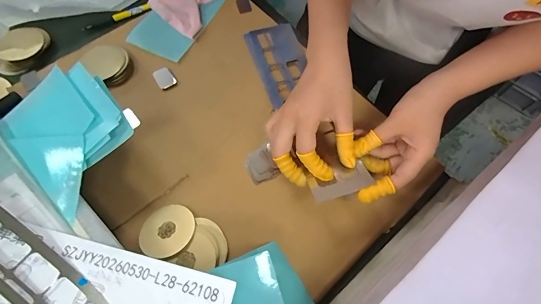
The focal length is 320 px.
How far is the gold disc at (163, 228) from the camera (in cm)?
35.4
